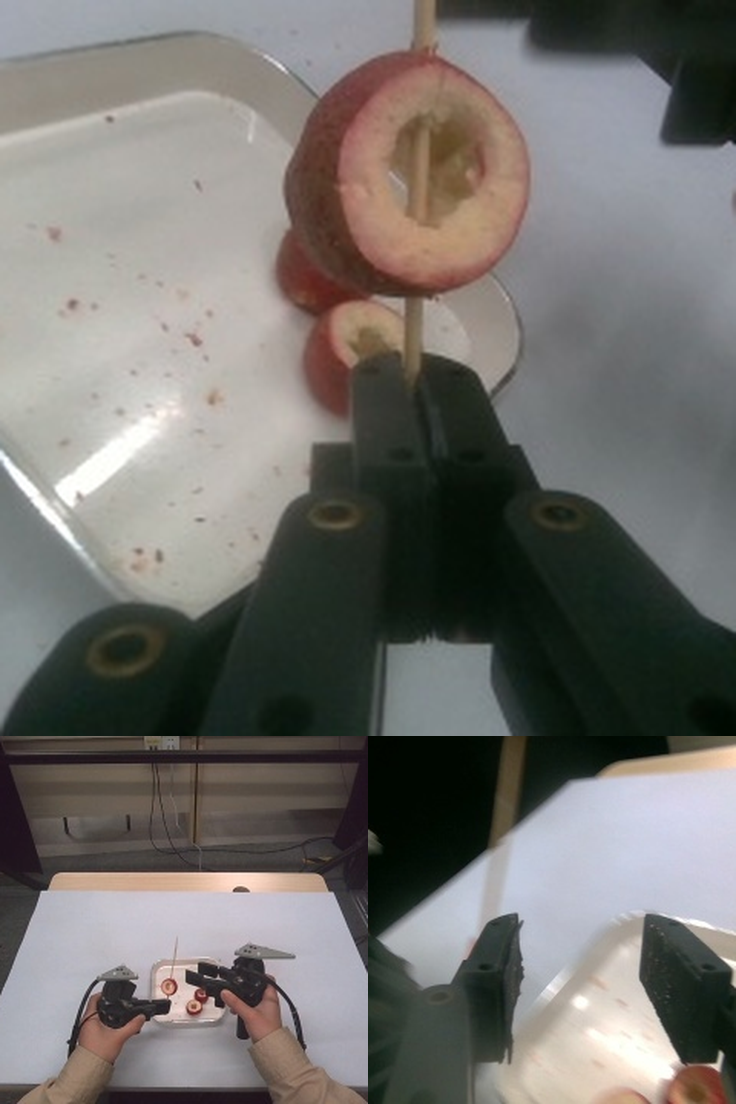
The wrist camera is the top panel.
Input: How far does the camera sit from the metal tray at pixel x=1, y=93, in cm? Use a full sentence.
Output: Relative to the camera, the metal tray at pixel x=1, y=93 sits at a depth of 16.9 cm.
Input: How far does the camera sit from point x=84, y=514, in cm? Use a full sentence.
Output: Relative to the camera, point x=84, y=514 sits at a depth of 13.5 cm.
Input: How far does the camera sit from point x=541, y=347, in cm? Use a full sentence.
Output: Relative to the camera, point x=541, y=347 sits at a depth of 24.1 cm.
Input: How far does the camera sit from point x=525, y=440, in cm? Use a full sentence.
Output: Relative to the camera, point x=525, y=440 sits at a depth of 21.2 cm.
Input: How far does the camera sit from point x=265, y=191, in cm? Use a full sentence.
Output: Relative to the camera, point x=265, y=191 sits at a depth of 21.1 cm.
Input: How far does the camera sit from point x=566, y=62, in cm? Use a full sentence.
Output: Relative to the camera, point x=566, y=62 sits at a depth of 39.2 cm.
